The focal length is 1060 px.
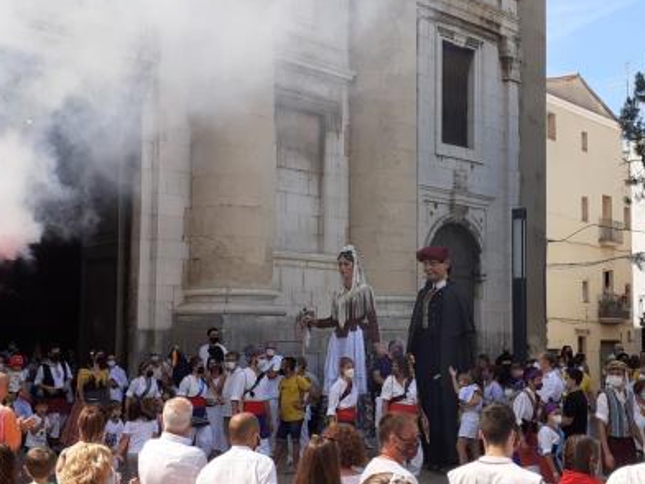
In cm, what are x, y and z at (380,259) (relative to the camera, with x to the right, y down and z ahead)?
(95, 28, 1711)

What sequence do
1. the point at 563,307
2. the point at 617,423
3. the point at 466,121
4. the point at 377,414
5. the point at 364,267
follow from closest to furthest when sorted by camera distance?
the point at 617,423 → the point at 377,414 → the point at 364,267 → the point at 466,121 → the point at 563,307

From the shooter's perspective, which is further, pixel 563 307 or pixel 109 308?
pixel 563 307

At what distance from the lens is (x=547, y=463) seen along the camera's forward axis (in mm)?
9640

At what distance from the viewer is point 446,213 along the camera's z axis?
19.4 m

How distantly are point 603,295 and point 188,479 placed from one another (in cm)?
3780

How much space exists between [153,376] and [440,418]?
11.4 feet

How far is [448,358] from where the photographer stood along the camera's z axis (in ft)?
35.1

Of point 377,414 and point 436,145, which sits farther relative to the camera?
point 436,145

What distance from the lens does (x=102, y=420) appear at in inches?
189

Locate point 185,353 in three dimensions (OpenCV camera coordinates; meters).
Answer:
(-1.85, 1.49, 14.24)

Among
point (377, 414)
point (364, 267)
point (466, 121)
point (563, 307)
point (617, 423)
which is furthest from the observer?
point (563, 307)

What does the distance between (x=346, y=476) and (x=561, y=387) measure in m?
7.63

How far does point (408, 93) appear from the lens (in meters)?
17.4

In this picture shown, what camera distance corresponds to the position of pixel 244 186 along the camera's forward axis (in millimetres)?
14603

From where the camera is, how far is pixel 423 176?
1908 cm

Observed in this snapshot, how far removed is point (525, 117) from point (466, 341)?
1167 cm

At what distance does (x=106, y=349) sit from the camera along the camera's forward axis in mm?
15121

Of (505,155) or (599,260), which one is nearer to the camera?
(505,155)

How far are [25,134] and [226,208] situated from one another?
3.06 meters

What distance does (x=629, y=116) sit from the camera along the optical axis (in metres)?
24.5

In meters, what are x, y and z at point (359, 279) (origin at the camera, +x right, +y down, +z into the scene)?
(0.42, 0.41, 11.79)

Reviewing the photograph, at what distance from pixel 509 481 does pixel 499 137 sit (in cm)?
1749
